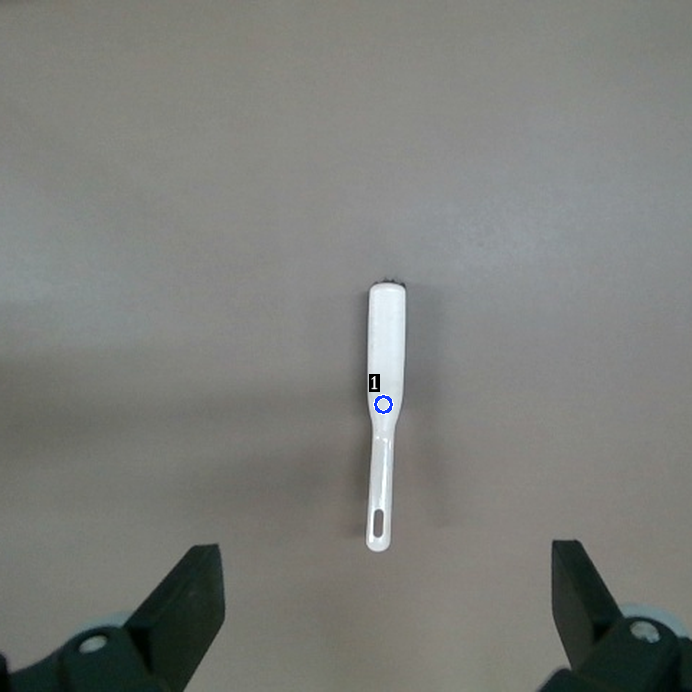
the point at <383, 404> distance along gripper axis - 40.7 cm
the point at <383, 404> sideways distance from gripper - Left: 2.7 cm
